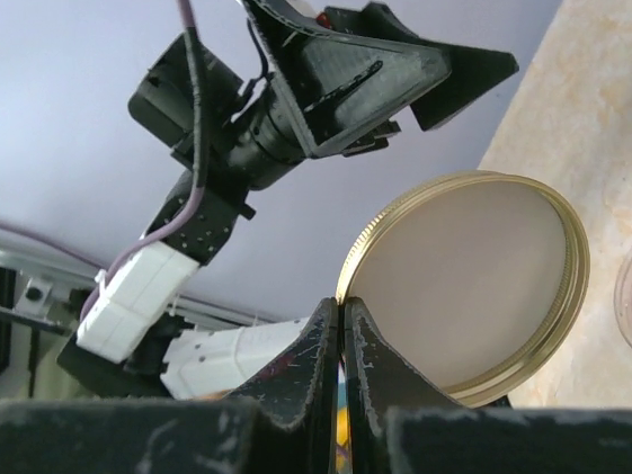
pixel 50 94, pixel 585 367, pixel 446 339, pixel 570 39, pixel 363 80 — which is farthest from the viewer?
pixel 50 94

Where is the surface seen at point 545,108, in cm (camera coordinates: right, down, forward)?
(26.0, -14.5, 53.0)

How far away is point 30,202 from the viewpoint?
787 millimetres

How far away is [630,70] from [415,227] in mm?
386

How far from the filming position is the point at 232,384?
19.99 inches

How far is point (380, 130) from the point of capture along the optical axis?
321 millimetres

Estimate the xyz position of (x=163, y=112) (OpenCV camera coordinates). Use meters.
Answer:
(-0.105, -0.087, 0.351)

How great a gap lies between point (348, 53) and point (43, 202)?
2.285 ft

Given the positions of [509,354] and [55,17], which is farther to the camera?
[55,17]

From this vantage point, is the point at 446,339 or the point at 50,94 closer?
the point at 446,339

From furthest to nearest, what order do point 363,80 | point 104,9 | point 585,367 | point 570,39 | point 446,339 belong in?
point 104,9 → point 570,39 → point 585,367 → point 363,80 → point 446,339

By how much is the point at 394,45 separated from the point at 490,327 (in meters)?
0.143

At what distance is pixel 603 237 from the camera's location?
0.377 m

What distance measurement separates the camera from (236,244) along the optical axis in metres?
0.822

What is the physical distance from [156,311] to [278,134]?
0.766 ft

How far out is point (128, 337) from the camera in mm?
490

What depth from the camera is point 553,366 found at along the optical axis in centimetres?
39.0

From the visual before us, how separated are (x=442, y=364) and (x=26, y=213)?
0.809 m

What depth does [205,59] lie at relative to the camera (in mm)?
340

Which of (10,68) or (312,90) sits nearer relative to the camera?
(312,90)

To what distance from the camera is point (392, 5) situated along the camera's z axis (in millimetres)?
637

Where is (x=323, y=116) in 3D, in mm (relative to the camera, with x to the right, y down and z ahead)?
(5, -64, 262)

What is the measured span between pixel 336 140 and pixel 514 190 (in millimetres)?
129
